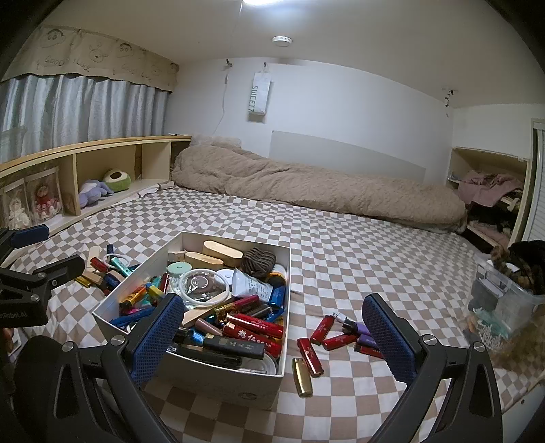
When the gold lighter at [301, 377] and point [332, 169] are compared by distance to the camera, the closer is the gold lighter at [301, 377].
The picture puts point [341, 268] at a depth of 62.0 cm.
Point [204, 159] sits 115.1 cm from the camera.
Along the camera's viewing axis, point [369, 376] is 27.3 cm out.
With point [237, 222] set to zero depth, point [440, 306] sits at -38.4 cm.
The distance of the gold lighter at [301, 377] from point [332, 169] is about 131.6 cm.
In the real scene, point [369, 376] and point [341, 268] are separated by 37.7 cm, point to point.
